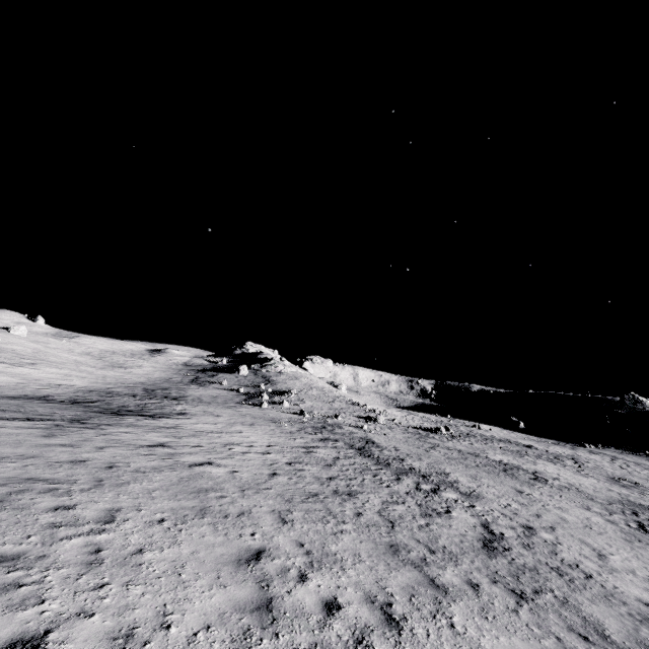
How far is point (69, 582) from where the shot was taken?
459cm

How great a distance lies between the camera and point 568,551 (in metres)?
11.5

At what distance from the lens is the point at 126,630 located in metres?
3.96

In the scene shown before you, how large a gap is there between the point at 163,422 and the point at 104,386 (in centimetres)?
3078

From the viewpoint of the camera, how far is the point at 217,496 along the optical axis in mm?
9742

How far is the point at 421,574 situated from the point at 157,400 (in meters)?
40.9

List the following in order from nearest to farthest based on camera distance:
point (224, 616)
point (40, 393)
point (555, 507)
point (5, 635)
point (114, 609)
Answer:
point (5, 635) → point (114, 609) → point (224, 616) → point (555, 507) → point (40, 393)

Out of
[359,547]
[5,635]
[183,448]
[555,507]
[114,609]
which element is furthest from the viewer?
[555,507]

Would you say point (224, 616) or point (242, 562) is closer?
point (224, 616)

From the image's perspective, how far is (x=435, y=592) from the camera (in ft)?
22.3

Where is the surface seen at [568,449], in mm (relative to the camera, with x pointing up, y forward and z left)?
(-23795, 61656, -46339)

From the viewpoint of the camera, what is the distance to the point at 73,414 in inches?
776

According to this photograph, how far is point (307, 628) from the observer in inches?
189

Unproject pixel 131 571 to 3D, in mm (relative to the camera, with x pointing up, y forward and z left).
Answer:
(-3947, 5188, 3088)

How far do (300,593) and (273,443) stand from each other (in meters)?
17.4

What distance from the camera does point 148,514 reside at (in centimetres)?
746

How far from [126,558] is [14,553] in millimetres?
1550

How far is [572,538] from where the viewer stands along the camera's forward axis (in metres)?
13.2

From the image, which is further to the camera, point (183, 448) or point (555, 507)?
point (555, 507)

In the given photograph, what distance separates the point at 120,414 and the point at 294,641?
81.6 feet

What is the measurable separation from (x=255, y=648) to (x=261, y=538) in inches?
133

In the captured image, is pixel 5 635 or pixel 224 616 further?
pixel 224 616

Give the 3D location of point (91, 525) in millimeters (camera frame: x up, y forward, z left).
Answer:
(-3935, 6344, 4550)
